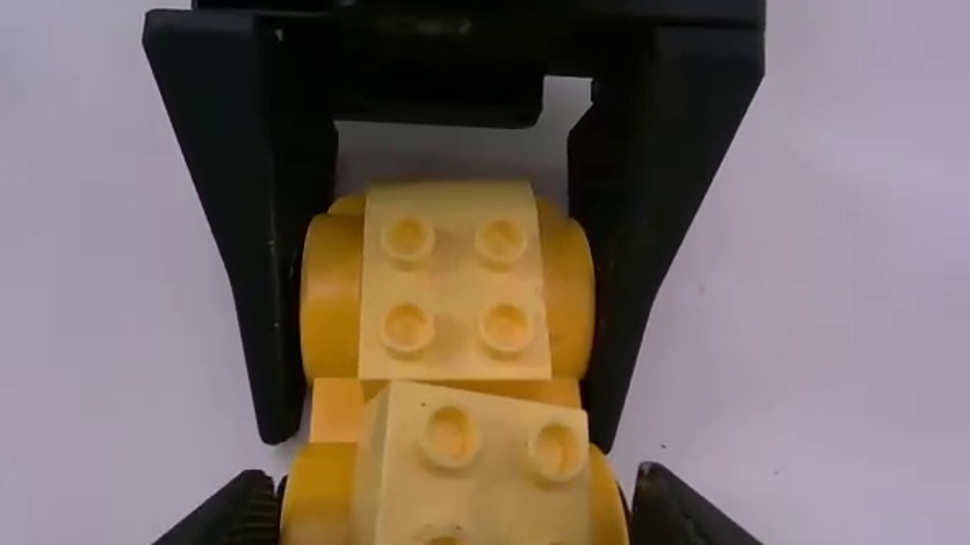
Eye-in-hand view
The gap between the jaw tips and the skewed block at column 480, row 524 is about 0.007m.
